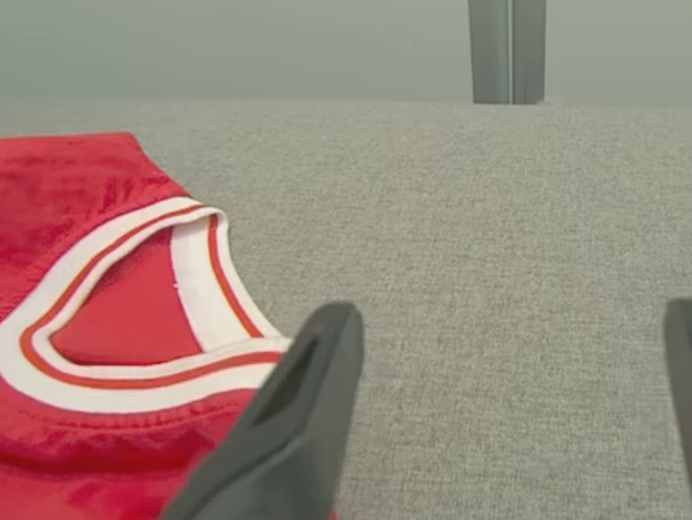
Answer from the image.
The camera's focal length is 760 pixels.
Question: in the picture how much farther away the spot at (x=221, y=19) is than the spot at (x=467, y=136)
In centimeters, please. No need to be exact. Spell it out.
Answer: Thirty-five centimetres

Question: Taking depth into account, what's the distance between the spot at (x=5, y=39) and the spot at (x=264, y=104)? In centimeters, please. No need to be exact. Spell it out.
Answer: Forty-eight centimetres

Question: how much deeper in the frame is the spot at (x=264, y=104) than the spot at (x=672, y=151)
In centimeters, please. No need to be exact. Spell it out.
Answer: Nine centimetres

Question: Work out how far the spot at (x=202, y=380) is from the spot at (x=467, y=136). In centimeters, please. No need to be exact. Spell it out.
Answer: Twenty centimetres

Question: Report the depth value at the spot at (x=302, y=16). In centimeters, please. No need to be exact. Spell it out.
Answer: Seventy-one centimetres

